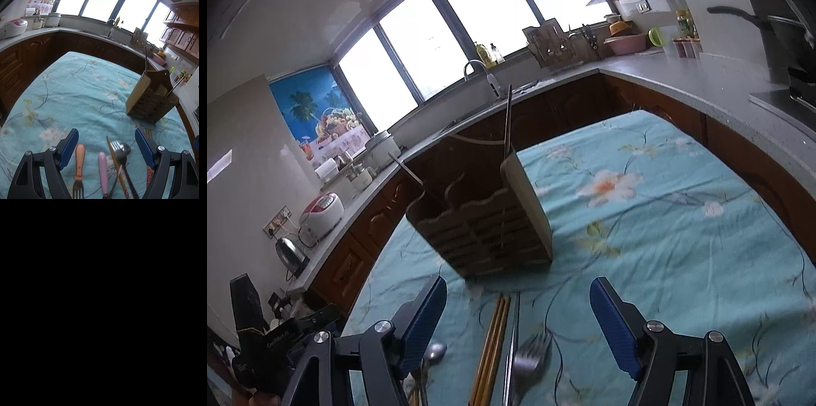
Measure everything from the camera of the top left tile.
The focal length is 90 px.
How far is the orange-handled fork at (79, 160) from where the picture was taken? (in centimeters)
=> Estimated at 16.8 cm.
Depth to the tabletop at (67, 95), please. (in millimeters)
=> The depth is 299 mm.
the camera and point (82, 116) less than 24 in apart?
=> Yes.
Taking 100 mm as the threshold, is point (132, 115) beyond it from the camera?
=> Yes.
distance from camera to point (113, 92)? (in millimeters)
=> Approximately 389 mm.
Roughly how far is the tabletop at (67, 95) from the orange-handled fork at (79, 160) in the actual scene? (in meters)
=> roughly 0.202 m
